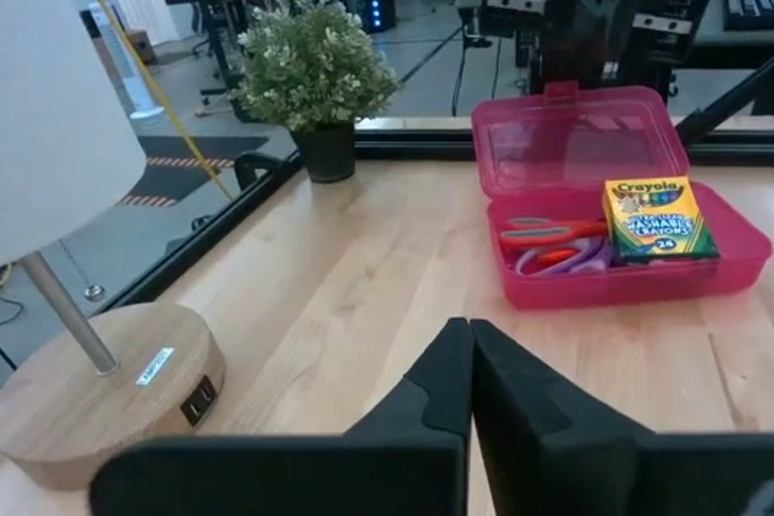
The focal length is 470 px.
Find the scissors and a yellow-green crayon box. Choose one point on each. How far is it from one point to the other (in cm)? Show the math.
Scissors: at (532, 233), depth ≈ 42.3 cm
Yellow-green crayon box: at (657, 227), depth ≈ 38.5 cm
Offset across the image ≈ 9.6 cm
Depth offset = 42.3 − 38.5 = 3.8 cm
Total distance = √(offset across the image² + depth offset²) = √(9.6² + 3.8²) = 10.3 cm
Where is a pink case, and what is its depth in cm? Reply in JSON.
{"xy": [561, 140], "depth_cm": 52.1}
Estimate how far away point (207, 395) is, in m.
0.33
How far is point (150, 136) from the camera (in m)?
3.94
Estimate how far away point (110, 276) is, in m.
2.19
